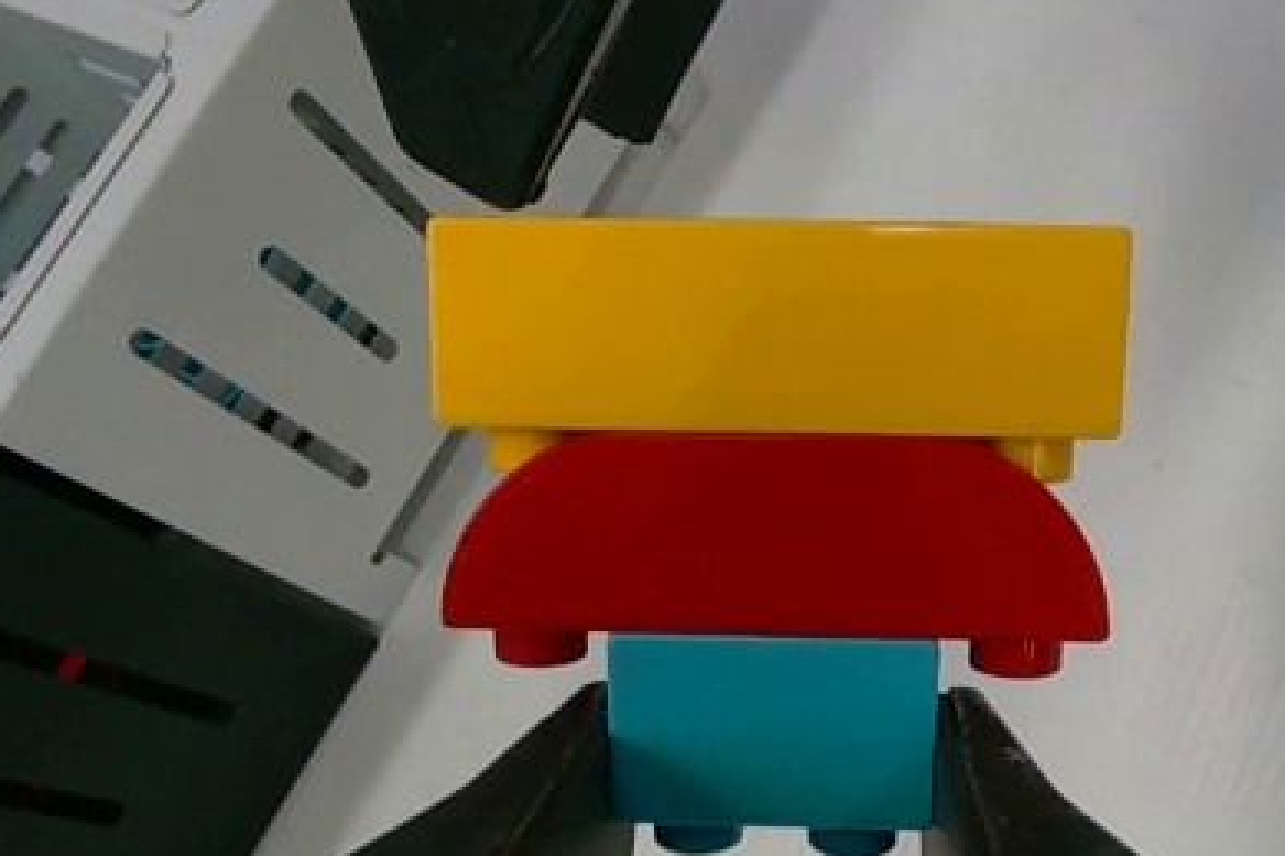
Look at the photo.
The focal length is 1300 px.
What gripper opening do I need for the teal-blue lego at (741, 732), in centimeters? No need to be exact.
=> 2
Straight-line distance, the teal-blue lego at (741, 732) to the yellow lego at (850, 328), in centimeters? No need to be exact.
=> 4
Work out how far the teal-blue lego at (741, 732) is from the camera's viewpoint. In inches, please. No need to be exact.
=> 5
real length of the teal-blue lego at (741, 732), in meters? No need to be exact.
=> 0.03
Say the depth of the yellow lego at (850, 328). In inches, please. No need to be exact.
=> 5
